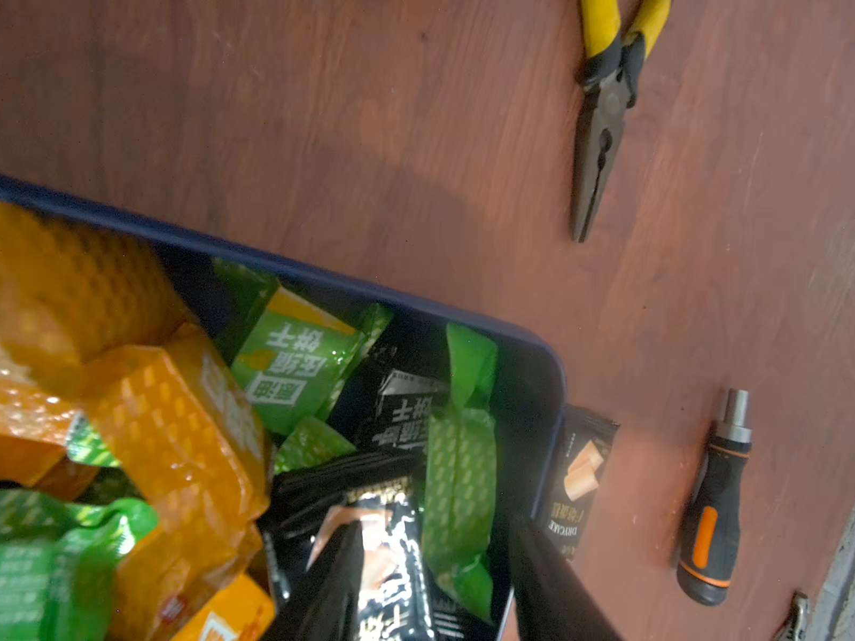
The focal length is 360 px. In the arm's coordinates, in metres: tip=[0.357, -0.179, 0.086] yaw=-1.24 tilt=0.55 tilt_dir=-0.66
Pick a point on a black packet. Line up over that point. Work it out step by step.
Black packet: at (384, 555)
Spot straight below the gripper: (403, 475)
Error right in the image: about -0.008 m
Error up in the image: about -0.021 m
Image right, in the arm's axes = (cos(yaw), sin(yaw)) = (cos(-1.24), sin(-1.24)) = (0.325, -0.946)
Image up, in the arm's axes = (-sin(yaw), cos(yaw)) = (0.946, 0.325)
Move = error right * image right + error up * image up = -0.008 * (0.325, -0.946) + (-0.021) * (0.946, 0.325) = (-0.022, 0.001) m
Goal = tip + move = (0.357, -0.179) + (-0.022, 0.001) = (0.335, -0.178) m
Length of the move = sqrt((-0.022)^2 + 0.001^2) = 0.022 m
Lined up before the move (within 0.02 m)? 0.022 >= 0.02, so no
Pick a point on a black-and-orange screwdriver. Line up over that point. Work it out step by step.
Black-and-orange screwdriver: at (712, 500)
Spot straight below the gripper: (403, 475)
Error right in the image: about 0.257 m
Error up in the image: about -0.104 m
Image right, in the arm's axes = (cos(yaw), sin(yaw)) = (cos(-1.24), sin(-1.24)) = (0.325, -0.946)
Image up, in the arm's axes = (-sin(yaw), cos(yaw)) = (0.946, 0.325)
Move = error right * image right + error up * image up = 0.257 * (0.325, -0.946) + (-0.104) * (0.946, 0.325) = (-0.015, -0.277) m
Goal = tip + move = (0.357, -0.179) + (-0.015, -0.277) = (0.342, -0.456) m
Length of the move = sqrt((-0.015)^2 + (-0.277)^2) = 0.277 m
Lined up before the move (within 0.02 m)? 0.277 >= 0.02, so no
